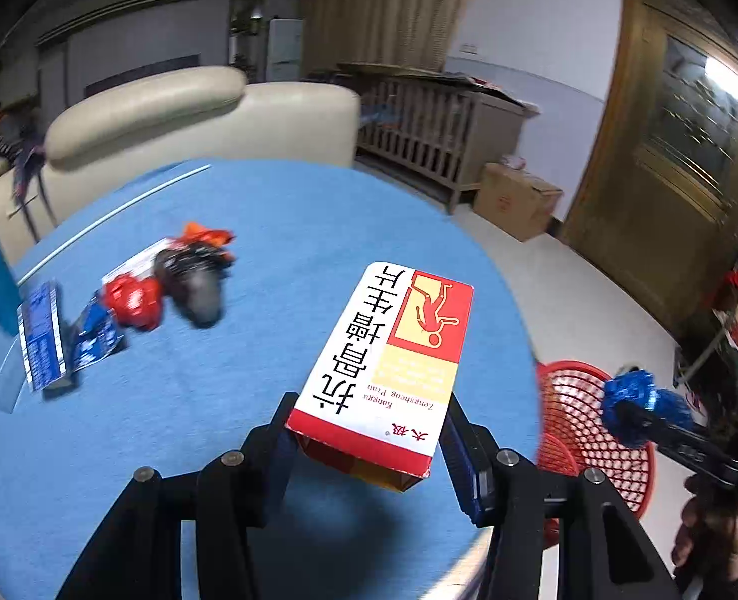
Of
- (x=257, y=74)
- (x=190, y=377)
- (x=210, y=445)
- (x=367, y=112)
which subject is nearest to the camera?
(x=210, y=445)

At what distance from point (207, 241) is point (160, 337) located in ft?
0.349

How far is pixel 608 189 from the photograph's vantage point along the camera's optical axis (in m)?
1.571

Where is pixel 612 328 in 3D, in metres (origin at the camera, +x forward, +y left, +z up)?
(1.338, -1.376, -0.132)

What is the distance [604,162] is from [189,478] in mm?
2433

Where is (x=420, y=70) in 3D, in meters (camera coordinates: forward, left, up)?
(1.648, -0.347, 1.554)

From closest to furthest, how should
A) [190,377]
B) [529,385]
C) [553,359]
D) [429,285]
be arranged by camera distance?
[429,285] → [190,377] → [529,385] → [553,359]

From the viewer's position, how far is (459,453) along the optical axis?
0.080 metres

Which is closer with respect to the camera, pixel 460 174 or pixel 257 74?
pixel 460 174

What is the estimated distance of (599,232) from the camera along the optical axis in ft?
5.707

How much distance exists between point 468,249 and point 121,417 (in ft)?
1.469

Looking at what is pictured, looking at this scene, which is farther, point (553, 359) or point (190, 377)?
point (553, 359)

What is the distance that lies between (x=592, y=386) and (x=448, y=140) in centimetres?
183.9

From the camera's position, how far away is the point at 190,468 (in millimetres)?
164

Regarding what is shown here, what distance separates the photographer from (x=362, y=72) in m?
1.918

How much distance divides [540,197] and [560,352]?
103.8 cm

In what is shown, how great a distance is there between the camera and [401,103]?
1.899 m

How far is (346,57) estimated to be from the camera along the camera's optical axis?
2.845 metres

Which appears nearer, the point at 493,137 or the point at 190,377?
the point at 190,377

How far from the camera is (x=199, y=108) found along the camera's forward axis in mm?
563

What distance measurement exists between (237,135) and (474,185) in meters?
1.678

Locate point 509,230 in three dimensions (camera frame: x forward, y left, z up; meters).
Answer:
(1.891, -0.941, 0.480)

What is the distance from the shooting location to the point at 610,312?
4.729 ft
